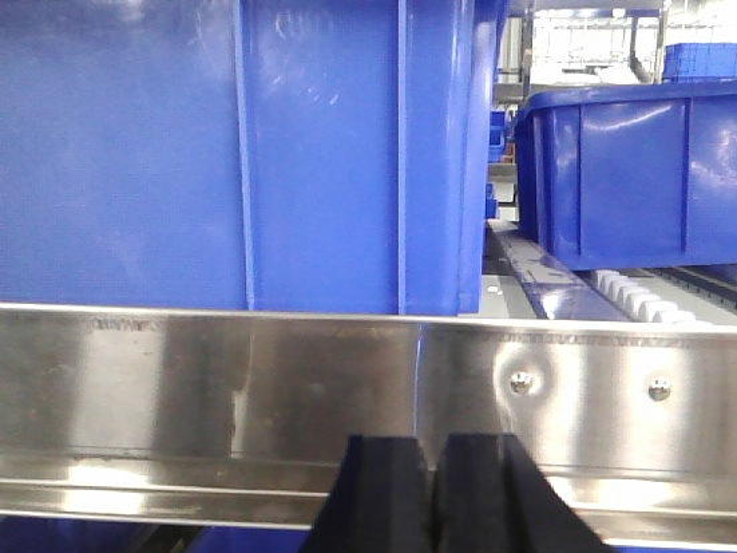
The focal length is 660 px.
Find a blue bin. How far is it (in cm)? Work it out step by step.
Pixel: (712, 173)
Opposite edges: (684, 84), (693, 263)
Apparent size = √((693 - 684)² + (263 - 84)²) = 179 px
True size ≈ 17.4 cm
Depth = focal length · true size / apparent size = 660 · 17.4 / 179 = 64.2 cm
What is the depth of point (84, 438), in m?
0.290
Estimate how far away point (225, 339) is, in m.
0.283
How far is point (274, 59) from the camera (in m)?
0.278
